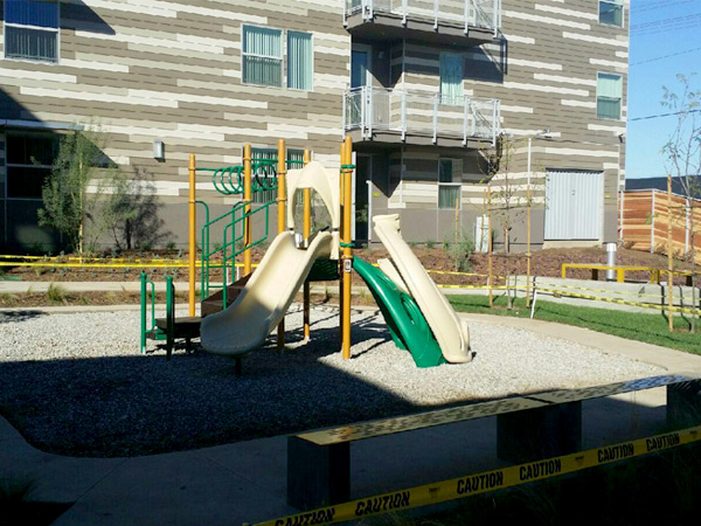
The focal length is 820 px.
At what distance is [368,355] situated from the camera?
1127cm

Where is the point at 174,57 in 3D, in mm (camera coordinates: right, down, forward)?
(-5052, -5891, 23422)

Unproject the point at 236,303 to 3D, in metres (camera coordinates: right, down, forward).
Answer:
(-1.41, 0.50, 10.11)

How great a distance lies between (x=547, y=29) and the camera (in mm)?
30672

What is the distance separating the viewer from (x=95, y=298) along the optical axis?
16.4 metres

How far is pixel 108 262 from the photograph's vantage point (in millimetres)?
20797

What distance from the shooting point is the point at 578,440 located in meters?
6.34

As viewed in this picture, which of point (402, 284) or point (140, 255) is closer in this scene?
point (402, 284)

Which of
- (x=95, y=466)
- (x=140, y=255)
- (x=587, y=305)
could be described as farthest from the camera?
(x=140, y=255)

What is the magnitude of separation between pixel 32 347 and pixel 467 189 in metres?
20.0

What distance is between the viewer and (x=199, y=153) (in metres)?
23.8

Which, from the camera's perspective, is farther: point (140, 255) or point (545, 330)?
point (140, 255)

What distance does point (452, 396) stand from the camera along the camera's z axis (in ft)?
29.2

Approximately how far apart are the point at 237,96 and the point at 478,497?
820 inches

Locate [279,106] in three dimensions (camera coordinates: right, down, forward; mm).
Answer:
(-2170, -4789, 25031)

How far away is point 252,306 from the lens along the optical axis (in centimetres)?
1015

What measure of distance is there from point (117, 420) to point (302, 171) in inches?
194

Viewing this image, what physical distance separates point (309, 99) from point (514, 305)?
10.9 metres

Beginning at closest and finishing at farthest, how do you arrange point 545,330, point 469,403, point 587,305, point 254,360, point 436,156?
point 469,403 → point 254,360 → point 545,330 → point 587,305 → point 436,156

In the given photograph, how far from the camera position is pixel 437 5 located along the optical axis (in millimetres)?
26688

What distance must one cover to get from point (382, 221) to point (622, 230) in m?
24.1

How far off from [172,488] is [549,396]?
3057 mm

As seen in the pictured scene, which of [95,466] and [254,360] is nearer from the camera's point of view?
[95,466]
